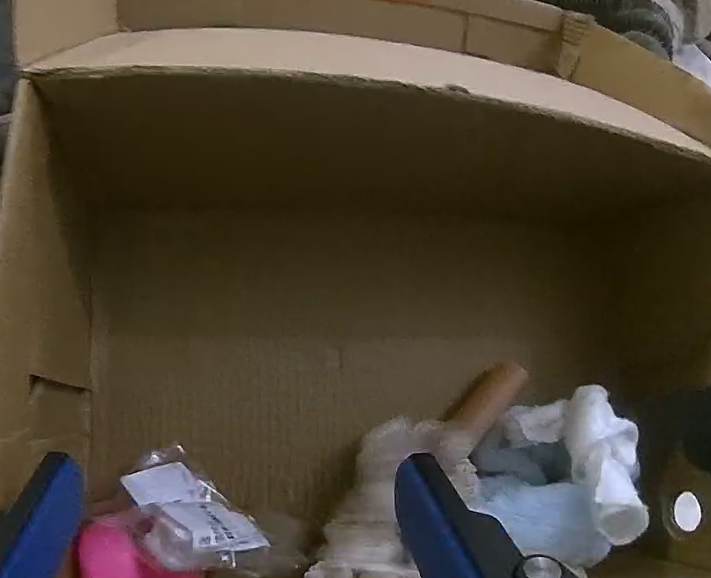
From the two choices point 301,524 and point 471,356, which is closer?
point 301,524

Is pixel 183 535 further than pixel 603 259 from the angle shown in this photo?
No

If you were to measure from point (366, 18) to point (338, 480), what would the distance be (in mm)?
255

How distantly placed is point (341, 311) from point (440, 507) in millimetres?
148

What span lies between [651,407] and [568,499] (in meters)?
0.10

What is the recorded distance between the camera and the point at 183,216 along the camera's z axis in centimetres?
22.7

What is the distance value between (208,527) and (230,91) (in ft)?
0.48

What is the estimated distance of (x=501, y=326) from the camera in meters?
0.26

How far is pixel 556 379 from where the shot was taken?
260mm

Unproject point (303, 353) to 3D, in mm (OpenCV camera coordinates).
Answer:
(-22, 27, 228)

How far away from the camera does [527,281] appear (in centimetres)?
26.8

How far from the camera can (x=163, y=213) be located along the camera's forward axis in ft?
0.74

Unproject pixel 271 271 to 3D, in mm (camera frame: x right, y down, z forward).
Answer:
(-36, -8, 233)

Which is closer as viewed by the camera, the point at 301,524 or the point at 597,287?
the point at 301,524

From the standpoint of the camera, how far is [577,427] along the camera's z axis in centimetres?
20.1

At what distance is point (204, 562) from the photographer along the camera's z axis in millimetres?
166

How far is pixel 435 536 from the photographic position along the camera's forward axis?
0.09 meters

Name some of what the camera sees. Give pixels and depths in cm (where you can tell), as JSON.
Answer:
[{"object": "crinkled clear plastic bag", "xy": [197, 518]}, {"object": "cardboard box", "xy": [422, 209], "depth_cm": 25.0}]
